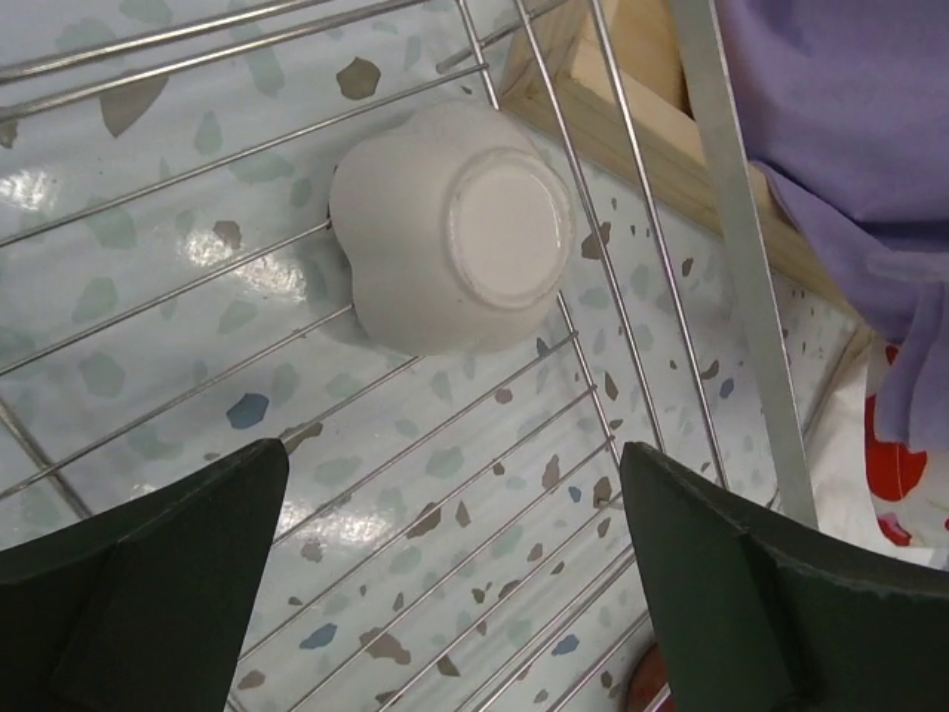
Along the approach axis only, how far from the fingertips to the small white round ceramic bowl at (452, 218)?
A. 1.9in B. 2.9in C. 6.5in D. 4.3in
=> B
